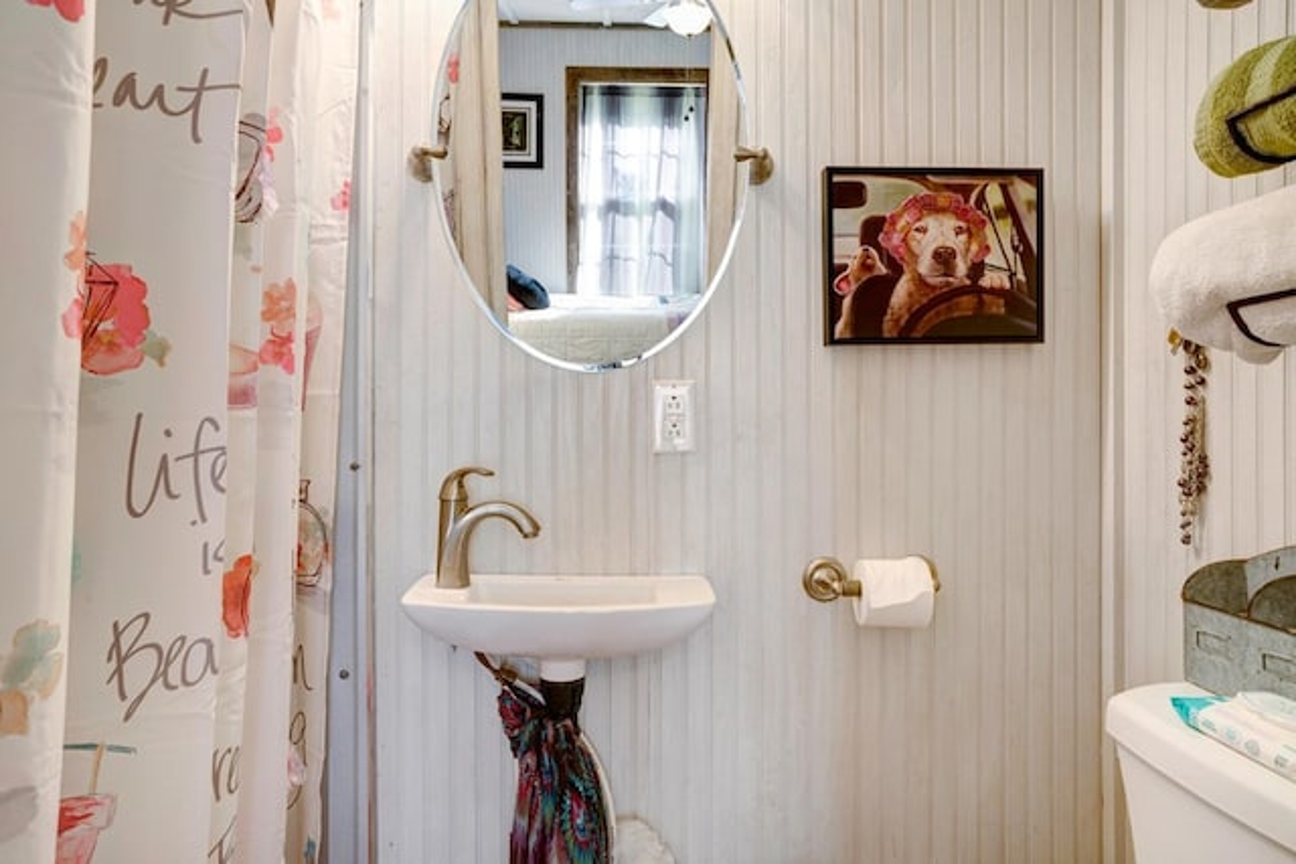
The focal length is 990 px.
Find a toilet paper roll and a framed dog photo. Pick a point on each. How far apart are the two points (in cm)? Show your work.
Toilet paper roll: at (894, 593), depth ≈ 141.9 cm
Framed dog photo: at (934, 255), depth ≈ 149.7 cm
Difference in the image plane ≈ 50.4 cm
Depth difference = 149.7 − 141.9 = 7.8 cm
Straight-line distance = √(difference in the image plane² + depth difference²) = √(50.4² + 7.8²) = 51.0 cm
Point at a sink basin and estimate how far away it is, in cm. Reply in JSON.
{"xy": [559, 616], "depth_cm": 129.5}
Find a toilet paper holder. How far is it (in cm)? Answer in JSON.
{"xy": [841, 581], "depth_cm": 147.4}
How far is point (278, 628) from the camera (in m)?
1.14
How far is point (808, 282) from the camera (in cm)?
151.1
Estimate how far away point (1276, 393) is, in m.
1.23
